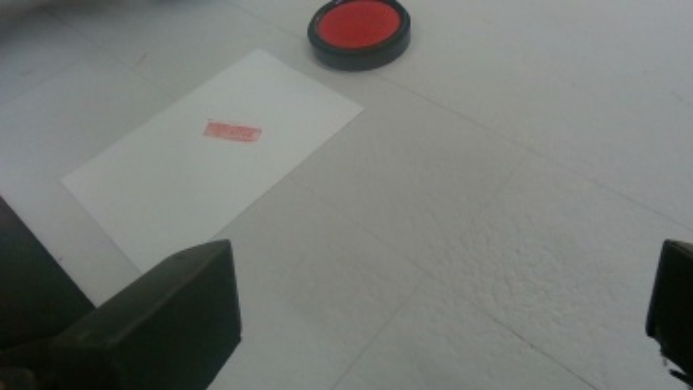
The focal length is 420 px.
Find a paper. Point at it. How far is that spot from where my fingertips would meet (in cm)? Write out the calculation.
Where the fingertips would meet: at (436, 253), depth ≈ 11.2 cm
Paper: at (165, 188), depth ≈ 22.9 cm
Ahead = object depth − fingertip depth = 22.9 − 11.2 = 11.7 cm
Right of the fingertips ≈ -14.1 cm
Down from the fingertips ≈ -2.9 cm
Total distance = √(ahead² + right² + down²) = √(11.7² + (-14.1)² + (-2.9)²) = 18.6 cm
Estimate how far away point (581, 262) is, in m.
0.189
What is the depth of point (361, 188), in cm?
22.0
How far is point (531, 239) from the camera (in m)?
0.197
